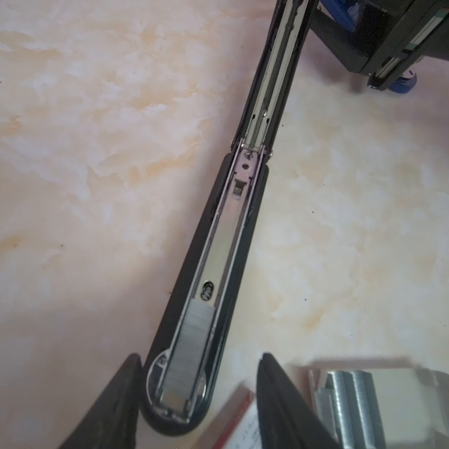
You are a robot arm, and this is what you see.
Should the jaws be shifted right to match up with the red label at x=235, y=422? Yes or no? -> Yes
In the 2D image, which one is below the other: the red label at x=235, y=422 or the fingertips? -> The red label at x=235, y=422
